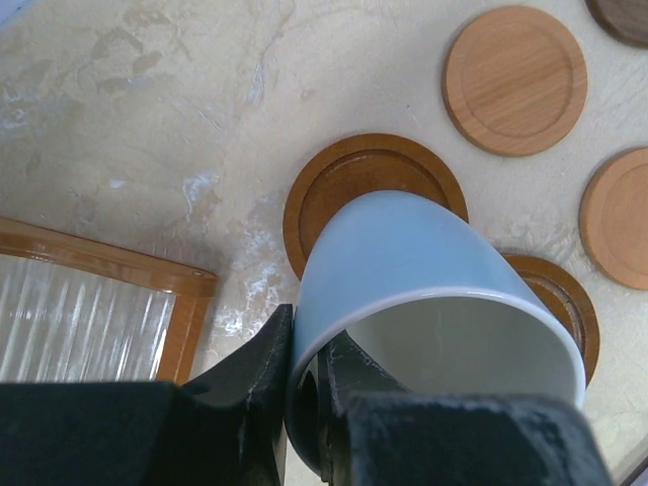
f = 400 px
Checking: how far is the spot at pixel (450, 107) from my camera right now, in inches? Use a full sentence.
The z-distance from the camera to the spot at pixel (450, 107) is 9.3 in.
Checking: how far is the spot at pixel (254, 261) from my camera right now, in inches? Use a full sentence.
The z-distance from the camera to the spot at pixel (254, 261) is 9.4 in.
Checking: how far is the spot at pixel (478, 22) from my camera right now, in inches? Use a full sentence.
The z-distance from the camera to the spot at pixel (478, 22) is 9.3 in.
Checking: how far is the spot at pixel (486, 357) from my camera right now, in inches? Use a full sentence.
The z-distance from the camera to the spot at pixel (486, 357) is 5.8 in.
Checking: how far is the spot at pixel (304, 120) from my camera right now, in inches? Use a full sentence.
The z-distance from the camera to the spot at pixel (304, 120) is 9.3 in.
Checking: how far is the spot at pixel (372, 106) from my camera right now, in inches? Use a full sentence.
The z-distance from the camera to the spot at pixel (372, 106) is 9.4 in.
